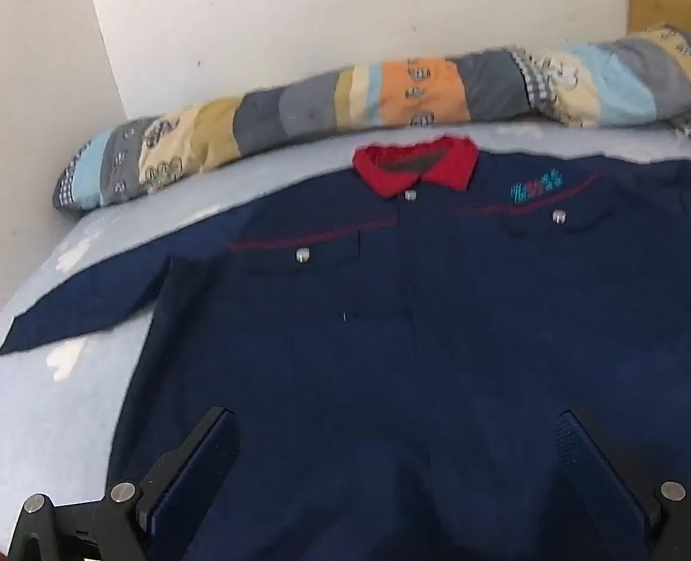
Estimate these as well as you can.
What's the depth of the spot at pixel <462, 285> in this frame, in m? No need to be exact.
0.27 metres from the camera.

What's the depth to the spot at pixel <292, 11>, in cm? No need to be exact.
98 centimetres, roughly.

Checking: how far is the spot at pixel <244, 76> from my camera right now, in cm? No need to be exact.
Somewhere near 111 centimetres.

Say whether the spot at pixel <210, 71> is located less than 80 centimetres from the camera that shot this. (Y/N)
N

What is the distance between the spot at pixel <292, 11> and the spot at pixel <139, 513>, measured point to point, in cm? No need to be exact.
131 centimetres or so.

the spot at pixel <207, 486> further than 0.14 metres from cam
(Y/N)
N

